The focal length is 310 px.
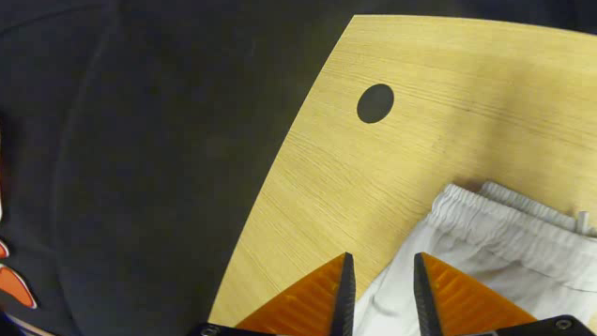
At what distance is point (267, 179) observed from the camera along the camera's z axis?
0.484 m

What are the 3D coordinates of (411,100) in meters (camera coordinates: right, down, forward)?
(0.128, -0.086, 0.316)

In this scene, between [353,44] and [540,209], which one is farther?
[353,44]

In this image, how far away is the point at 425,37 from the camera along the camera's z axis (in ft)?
1.073

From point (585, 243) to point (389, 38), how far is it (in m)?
0.381

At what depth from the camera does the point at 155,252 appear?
36.9 centimetres

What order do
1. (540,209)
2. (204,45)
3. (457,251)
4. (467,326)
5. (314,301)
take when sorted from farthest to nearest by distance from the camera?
(204,45) > (457,251) > (540,209) > (314,301) > (467,326)

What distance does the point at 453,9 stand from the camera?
449 millimetres

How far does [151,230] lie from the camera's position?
0.351 m

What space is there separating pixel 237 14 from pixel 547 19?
653mm

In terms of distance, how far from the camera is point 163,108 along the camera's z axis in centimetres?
28.7

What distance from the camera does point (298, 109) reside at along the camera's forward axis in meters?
0.466

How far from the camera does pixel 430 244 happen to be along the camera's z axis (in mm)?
242

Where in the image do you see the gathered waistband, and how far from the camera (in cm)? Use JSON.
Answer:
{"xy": [512, 227], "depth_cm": 18.2}

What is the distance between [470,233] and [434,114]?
15.0 cm

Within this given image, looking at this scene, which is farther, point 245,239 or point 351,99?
point 245,239

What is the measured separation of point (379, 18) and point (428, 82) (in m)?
0.194

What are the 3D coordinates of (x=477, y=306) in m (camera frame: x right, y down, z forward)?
(0.056, 0.057, 0.080)
